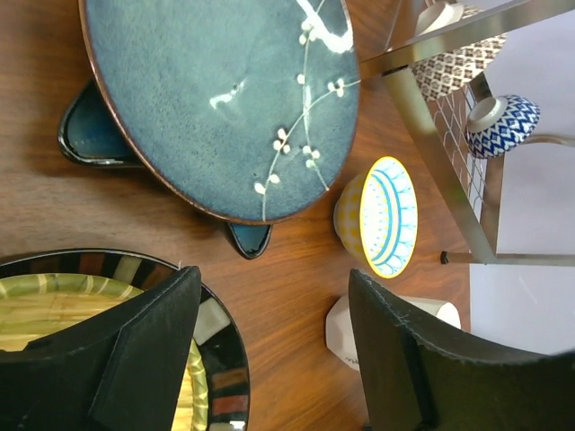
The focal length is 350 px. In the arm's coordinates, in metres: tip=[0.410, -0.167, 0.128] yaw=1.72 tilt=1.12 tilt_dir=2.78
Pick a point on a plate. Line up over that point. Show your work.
Plate: pixel (232, 96)
Where the gripper would land: (169, 264)
Error right in the picture ≈ 0.030 m
Error up in the picture ≈ 0.109 m
Picture right, in the arm's axes = (cos(yaw), sin(yaw)) = (cos(1.72), sin(1.72)) = (-0.149, 0.989)
Picture up, in the arm's axes = (-sin(yaw), cos(yaw)) = (-0.989, -0.149)
Move = error right × picture right + error up × picture up = 0.030 × (-0.149, 0.989) + 0.109 × (-0.989, -0.149) = (-0.112, 0.013) m
Goal = tip + move = (0.410, -0.167) + (-0.112, 0.013) = (0.298, -0.154) m
Length of the move = √((-0.112)² + 0.013²) = 0.113 m
Lined up already (within 0.02 m)? 0.113 ≥ 0.02, so no
